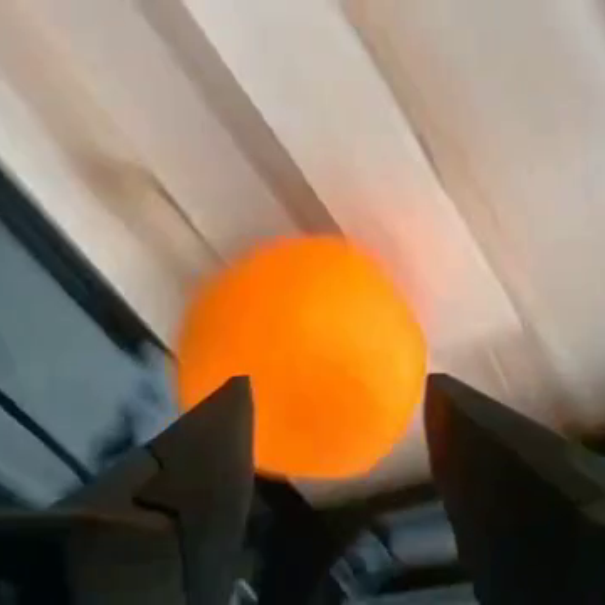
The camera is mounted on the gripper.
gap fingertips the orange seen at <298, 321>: 4.5 cm
